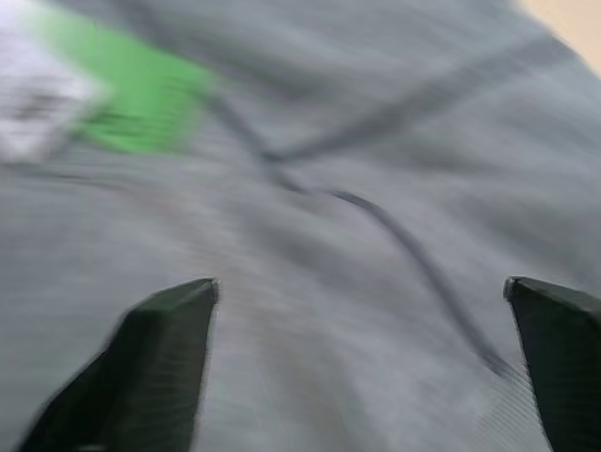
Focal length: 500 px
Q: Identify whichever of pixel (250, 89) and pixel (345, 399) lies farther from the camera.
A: Pixel (250, 89).
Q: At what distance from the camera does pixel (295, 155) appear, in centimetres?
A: Around 18.0 cm.
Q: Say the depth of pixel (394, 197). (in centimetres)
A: Around 17.5 cm.
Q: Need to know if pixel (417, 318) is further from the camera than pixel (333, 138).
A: No.
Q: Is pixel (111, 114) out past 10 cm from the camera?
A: Yes.
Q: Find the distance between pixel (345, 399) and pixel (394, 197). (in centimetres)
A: Around 7.3 cm.
